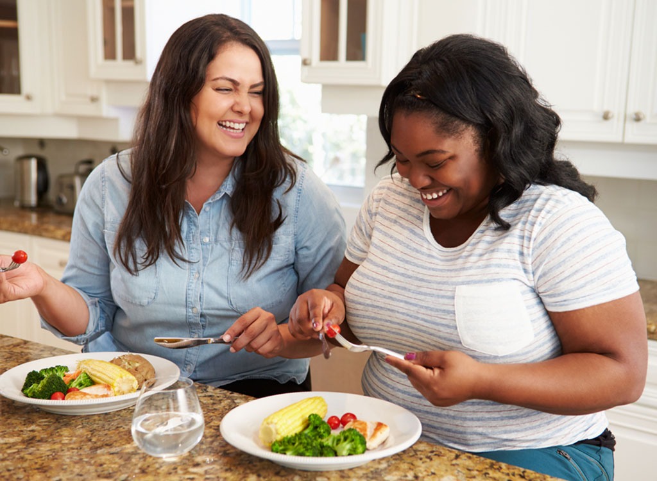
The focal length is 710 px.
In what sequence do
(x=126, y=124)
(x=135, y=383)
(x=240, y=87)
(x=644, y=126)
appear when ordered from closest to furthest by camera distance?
(x=135, y=383) → (x=240, y=87) → (x=644, y=126) → (x=126, y=124)

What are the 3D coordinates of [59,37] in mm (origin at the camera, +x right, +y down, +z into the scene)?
(-1271, -962, 3342)

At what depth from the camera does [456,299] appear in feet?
4.25

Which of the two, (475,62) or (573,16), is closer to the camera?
(475,62)

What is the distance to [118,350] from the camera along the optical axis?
5.80 feet

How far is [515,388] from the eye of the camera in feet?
3.75

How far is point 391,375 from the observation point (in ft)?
4.64

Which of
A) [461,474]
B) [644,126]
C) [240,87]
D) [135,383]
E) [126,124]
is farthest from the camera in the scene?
[126,124]

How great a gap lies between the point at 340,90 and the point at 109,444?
5.60ft

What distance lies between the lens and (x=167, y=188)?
169 cm

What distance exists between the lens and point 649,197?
8.05 feet

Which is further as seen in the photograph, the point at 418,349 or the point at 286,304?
the point at 286,304

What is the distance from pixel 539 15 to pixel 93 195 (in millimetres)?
1399

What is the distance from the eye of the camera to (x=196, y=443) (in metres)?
1.03

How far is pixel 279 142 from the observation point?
5.85ft

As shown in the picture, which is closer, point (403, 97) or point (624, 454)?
point (403, 97)

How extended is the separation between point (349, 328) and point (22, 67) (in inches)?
102

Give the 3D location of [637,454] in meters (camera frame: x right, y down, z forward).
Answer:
(0.91, 0.63, 2.07)

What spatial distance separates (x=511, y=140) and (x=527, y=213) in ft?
0.45

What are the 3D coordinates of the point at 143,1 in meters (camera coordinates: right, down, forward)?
(-0.78, -1.01, 2.97)

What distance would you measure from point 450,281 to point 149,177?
2.62ft

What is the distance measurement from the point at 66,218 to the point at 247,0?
1.36 metres

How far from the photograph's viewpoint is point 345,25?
2.41m
